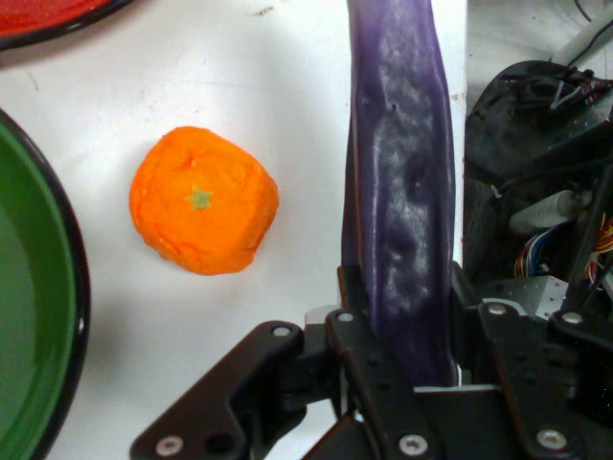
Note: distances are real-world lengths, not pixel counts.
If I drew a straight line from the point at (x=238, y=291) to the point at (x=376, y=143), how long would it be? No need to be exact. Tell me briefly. Estimated: 0.12m.
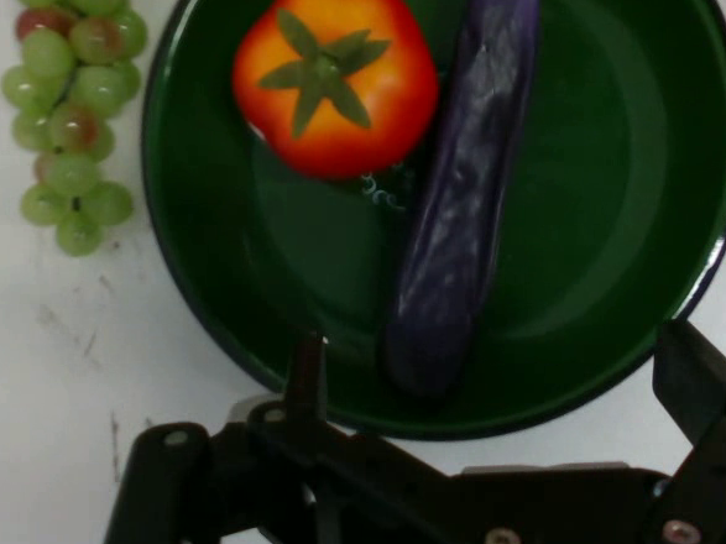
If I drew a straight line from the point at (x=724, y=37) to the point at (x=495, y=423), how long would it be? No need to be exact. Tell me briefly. Estimated: 0.16m.
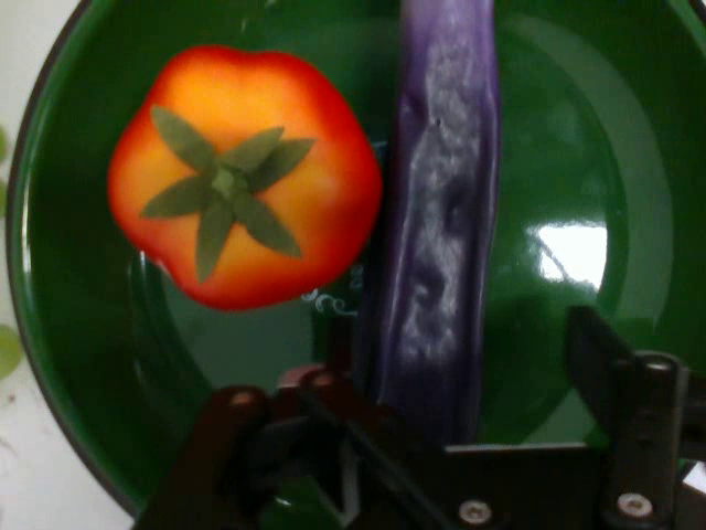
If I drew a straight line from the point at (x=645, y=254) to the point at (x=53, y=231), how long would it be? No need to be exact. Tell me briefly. Estimated: 0.19m.
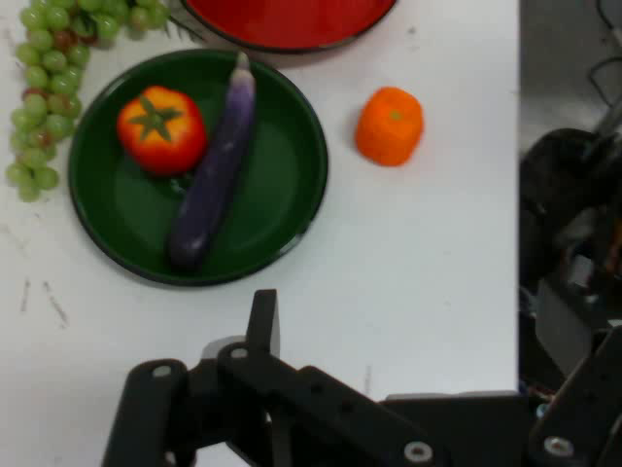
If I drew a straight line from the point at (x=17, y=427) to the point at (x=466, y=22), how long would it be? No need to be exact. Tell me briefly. Estimated: 0.55m.
